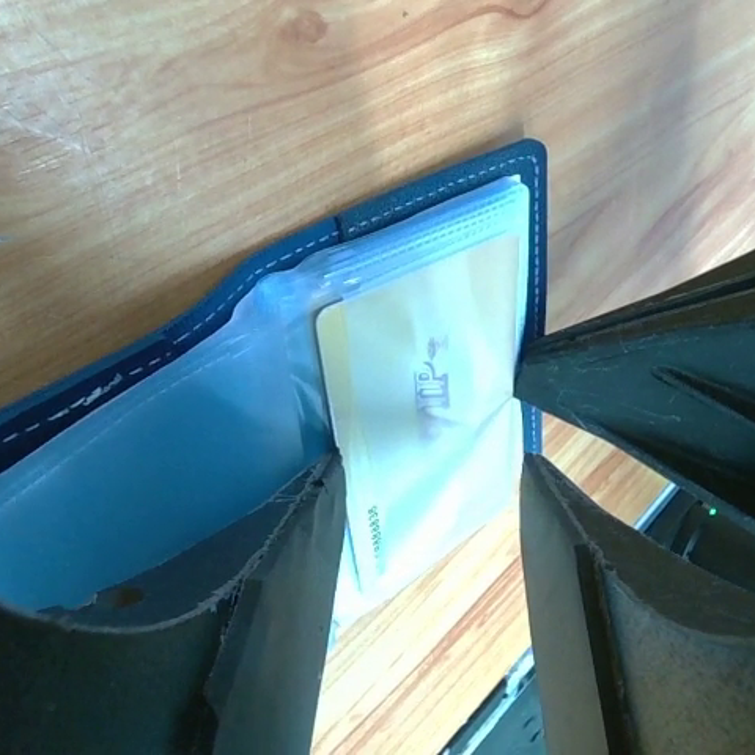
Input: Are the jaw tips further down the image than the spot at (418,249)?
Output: yes
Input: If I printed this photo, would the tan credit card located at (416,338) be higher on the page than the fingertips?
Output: yes
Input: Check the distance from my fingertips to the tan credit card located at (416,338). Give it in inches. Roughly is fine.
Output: about 1 inch
